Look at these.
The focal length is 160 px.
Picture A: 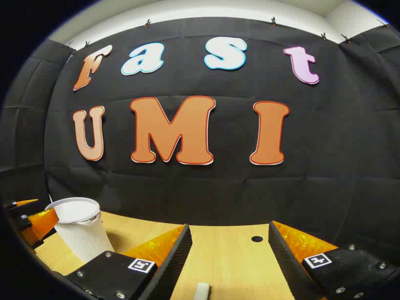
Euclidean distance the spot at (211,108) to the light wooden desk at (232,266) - 674mm
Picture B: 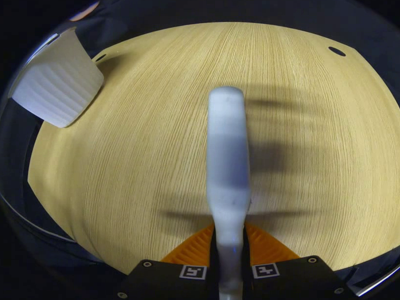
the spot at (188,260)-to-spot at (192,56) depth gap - 197mm
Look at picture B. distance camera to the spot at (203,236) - 111mm
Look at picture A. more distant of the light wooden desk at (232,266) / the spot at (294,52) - the spot at (294,52)
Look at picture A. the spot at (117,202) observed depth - 684mm
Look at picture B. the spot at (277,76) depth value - 216mm
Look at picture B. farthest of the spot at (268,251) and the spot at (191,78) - the spot at (191,78)
